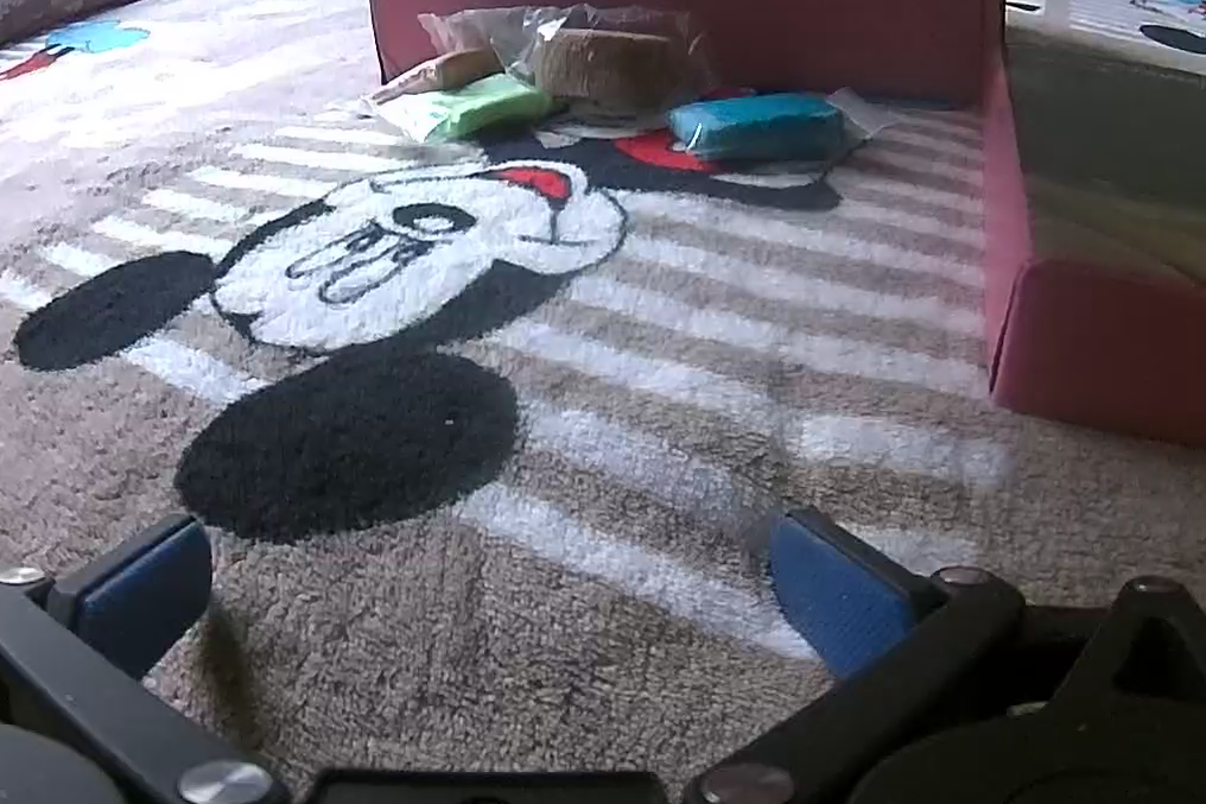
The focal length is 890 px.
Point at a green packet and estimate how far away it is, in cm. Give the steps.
Pixel: (486, 109)
Edge pixels: (395, 126), (538, 91)
Apparent size = sqrt((538 - 395)**2 + (126 - 91)**2) = 147 px
Actual size ~ 5.3 cm
Depth = focal length * actual size / apparent size = 890 * 5.3 / 147 = 32.1 cm
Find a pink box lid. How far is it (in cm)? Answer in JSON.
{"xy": [1198, 353], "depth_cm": 12.3}
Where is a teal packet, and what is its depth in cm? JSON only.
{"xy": [759, 127], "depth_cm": 25.3}
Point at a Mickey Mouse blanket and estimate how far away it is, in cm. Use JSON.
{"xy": [367, 270], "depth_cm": 23.1}
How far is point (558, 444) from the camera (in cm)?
16.4
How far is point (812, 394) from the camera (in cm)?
16.5
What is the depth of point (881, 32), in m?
0.309
